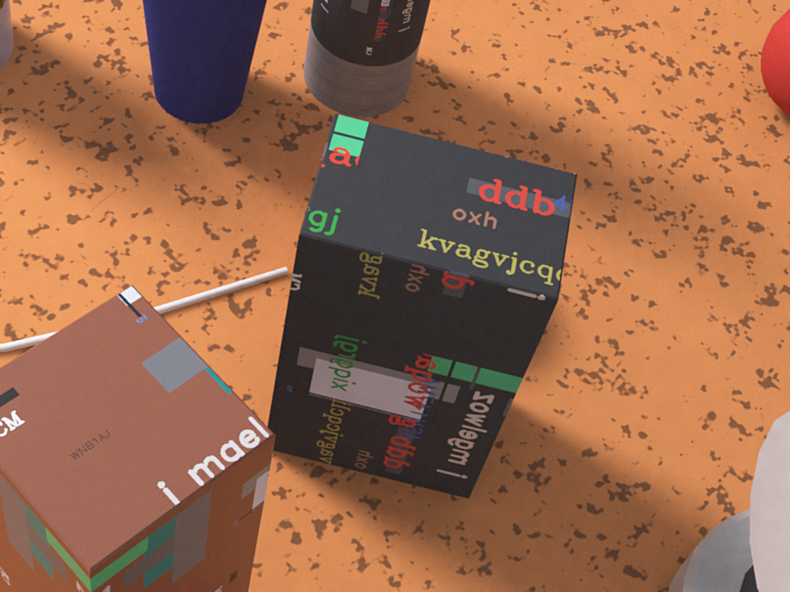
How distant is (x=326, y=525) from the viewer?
0.62m

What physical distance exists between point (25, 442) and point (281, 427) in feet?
0.71

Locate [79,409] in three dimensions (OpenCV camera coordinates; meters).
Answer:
(-0.095, 0.034, 0.422)

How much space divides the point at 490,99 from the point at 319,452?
0.25 metres

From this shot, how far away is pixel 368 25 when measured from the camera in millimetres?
705

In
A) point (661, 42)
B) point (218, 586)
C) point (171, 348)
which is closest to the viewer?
point (171, 348)

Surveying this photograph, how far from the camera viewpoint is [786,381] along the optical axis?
2.320 feet

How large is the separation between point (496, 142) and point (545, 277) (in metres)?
0.27

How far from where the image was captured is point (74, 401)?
42.3 centimetres

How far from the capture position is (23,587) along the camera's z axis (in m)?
0.48

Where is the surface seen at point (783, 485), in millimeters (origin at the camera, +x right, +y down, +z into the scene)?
(146, 71, 525)

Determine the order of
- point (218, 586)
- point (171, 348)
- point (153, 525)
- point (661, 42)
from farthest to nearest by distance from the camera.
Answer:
point (661, 42)
point (218, 586)
point (171, 348)
point (153, 525)

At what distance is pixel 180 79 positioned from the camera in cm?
71.1

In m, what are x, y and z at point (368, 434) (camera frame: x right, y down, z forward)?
(-0.012, 0.061, 0.611)

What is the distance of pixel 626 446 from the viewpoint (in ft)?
2.20

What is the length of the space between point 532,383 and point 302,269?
0.651 ft

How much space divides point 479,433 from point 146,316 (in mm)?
195

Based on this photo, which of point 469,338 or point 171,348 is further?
point 469,338

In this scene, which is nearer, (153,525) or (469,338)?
(153,525)

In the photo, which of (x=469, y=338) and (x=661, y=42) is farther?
(x=661, y=42)

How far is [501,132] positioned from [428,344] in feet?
0.84

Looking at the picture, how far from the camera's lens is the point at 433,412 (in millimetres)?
586

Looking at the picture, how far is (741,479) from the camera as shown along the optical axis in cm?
67.1
